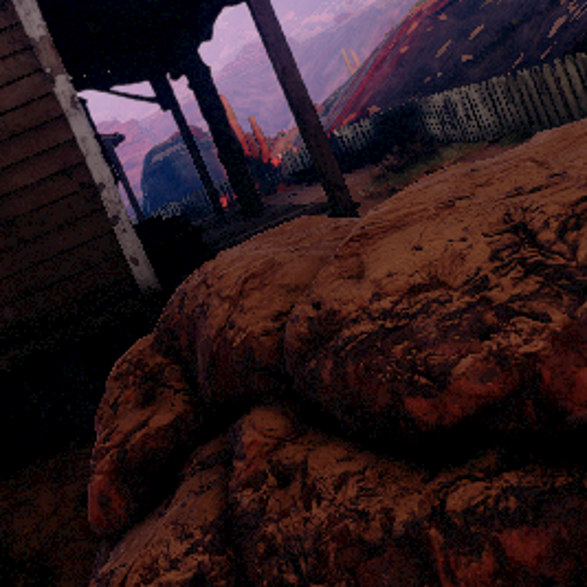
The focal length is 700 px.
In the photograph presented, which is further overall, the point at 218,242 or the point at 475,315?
the point at 218,242

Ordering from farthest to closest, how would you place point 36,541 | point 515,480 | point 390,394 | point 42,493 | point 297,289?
point 42,493 → point 36,541 → point 297,289 → point 390,394 → point 515,480

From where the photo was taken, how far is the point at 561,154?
2.55 meters

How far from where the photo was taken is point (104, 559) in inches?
127

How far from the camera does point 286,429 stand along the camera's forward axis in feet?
7.70

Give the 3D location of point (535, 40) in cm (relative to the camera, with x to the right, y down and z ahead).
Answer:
(560, -613, 1784)

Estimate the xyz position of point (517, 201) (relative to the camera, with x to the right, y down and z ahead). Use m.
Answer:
(0.65, -0.29, 2.29)

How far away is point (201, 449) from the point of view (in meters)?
2.79

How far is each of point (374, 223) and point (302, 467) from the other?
0.89 meters

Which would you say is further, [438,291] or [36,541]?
[36,541]

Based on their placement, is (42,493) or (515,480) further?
(42,493)

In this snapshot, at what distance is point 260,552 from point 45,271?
4273 millimetres

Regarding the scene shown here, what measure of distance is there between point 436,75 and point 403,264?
757 inches

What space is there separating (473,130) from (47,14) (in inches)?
344

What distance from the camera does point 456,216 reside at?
2.35 meters

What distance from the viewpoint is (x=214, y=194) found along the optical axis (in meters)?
12.2

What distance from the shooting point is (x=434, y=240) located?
7.41 feet

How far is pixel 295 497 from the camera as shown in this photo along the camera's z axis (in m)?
2.13

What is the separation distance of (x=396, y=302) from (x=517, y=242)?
0.36m

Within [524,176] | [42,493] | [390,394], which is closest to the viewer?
[390,394]

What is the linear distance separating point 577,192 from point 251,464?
1.26 metres

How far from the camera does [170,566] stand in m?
2.23

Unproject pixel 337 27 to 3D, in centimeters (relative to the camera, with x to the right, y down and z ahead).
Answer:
(436, -2930, 7733)
